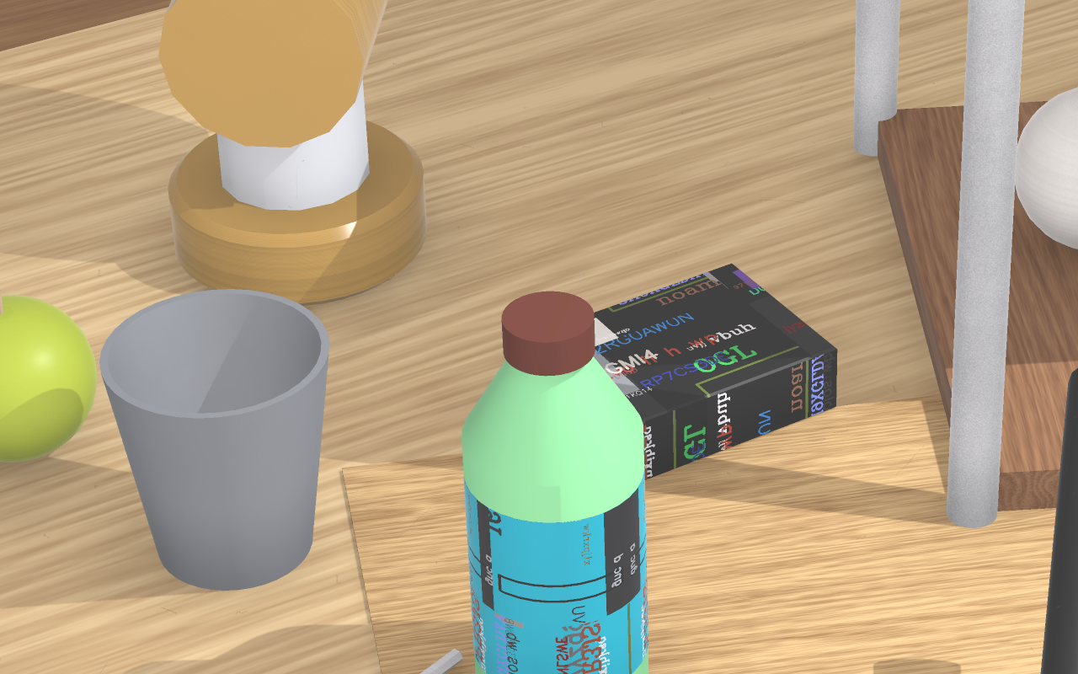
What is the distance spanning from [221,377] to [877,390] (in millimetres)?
259

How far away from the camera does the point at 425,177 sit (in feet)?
4.674

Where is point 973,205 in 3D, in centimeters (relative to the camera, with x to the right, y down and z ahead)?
(14.9, -4.5, 112.5)

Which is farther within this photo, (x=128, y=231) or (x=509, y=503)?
(x=128, y=231)

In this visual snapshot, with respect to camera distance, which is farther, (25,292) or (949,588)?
(25,292)

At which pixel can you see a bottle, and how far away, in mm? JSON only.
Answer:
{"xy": [555, 503], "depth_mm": 1059}

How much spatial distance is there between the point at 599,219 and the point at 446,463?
186 millimetres

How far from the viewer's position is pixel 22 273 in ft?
4.499

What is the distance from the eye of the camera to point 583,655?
109.5 cm

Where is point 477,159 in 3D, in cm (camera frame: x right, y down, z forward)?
(-2.7, -7.8, 143.6)

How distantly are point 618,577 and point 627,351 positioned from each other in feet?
0.600

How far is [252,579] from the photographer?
1185mm

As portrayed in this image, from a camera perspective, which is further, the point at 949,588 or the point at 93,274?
the point at 93,274

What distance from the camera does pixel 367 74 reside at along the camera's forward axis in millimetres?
1503

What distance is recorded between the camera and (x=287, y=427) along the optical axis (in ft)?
3.764

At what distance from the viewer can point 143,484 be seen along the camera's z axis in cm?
116.9

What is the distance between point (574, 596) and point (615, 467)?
50 mm

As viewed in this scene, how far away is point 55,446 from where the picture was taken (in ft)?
4.080
